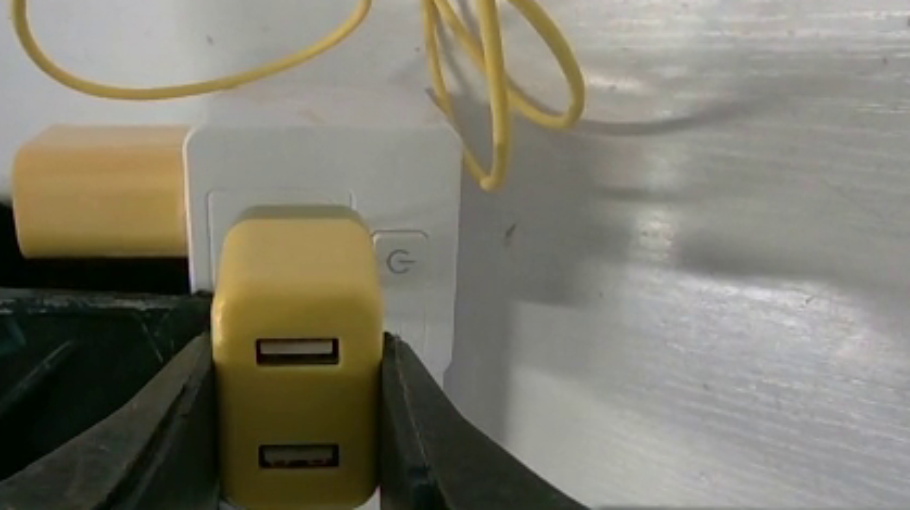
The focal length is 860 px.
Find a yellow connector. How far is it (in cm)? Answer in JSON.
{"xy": [298, 296], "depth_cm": 12.9}
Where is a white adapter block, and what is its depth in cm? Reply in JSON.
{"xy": [381, 155], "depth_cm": 18.1}
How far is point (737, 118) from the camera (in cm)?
17.0
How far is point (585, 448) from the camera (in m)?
0.216
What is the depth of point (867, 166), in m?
0.153
